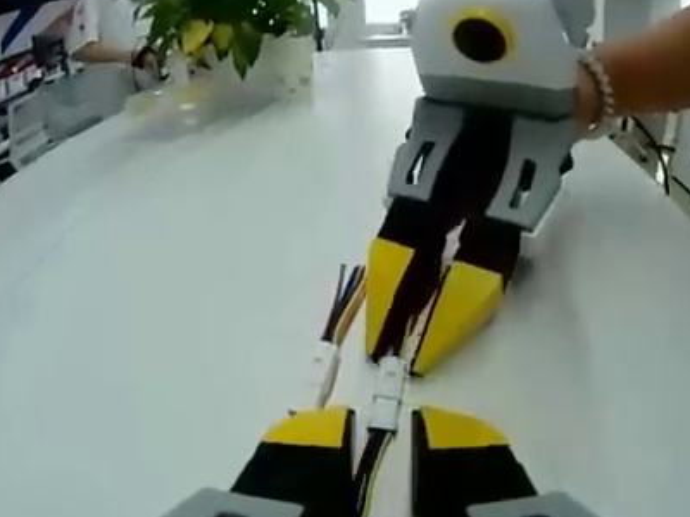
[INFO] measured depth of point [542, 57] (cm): 12
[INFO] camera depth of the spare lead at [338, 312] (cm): 17
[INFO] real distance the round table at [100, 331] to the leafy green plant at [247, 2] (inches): 20
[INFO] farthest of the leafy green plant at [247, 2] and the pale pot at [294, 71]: pale pot
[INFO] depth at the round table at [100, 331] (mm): 176
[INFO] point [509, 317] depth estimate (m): 0.16
